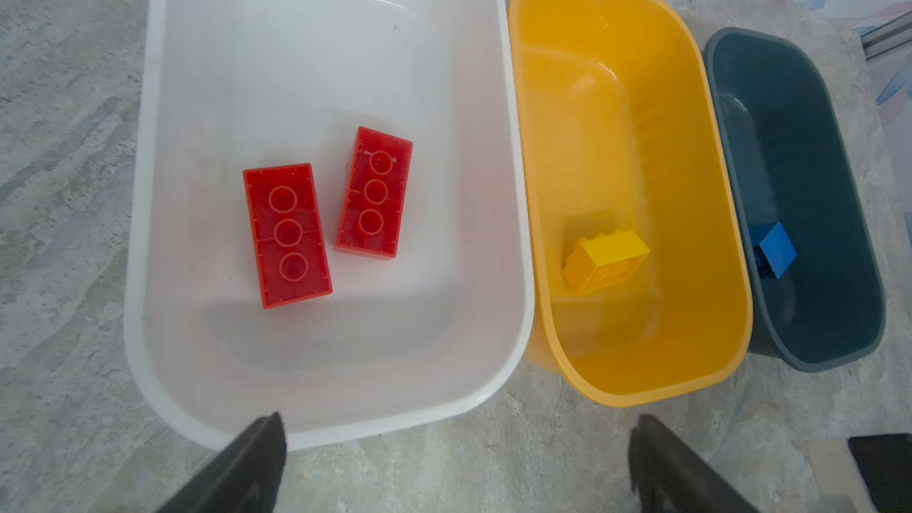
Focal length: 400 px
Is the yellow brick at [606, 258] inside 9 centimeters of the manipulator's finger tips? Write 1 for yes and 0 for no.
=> 0
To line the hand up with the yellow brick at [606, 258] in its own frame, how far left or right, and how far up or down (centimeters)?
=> 9.9 centimeters right, 5.1 centimeters down
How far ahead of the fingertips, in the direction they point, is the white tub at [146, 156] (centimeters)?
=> 7.6 centimeters
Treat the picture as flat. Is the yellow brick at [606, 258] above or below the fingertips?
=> above
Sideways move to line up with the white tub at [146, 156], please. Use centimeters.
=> 11.0 centimeters left
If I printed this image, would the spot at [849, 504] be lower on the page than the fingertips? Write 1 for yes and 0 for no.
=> 1
